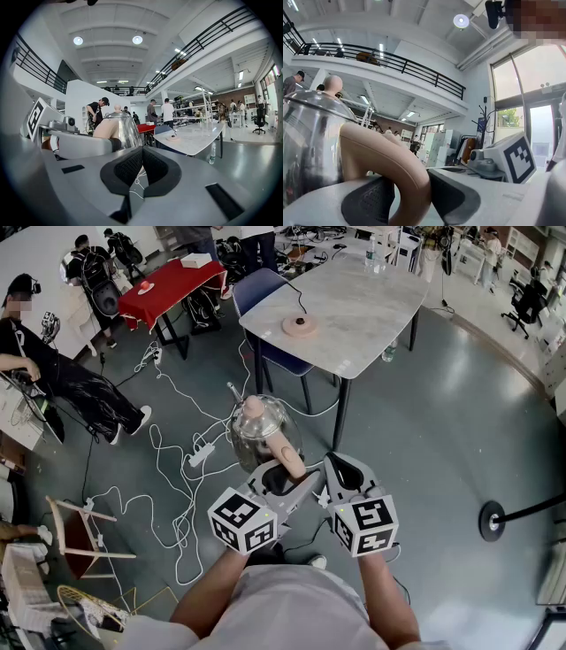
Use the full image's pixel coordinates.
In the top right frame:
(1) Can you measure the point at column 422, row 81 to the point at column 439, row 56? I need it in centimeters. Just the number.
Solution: 181.8
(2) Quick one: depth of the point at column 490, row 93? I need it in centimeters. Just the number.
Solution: 269.1
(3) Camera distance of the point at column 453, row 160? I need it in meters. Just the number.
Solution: 2.558
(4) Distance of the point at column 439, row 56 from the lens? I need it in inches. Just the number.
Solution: 154.3
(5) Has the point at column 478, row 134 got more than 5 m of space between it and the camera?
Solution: No.
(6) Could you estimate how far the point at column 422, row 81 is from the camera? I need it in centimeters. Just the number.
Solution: 319.3
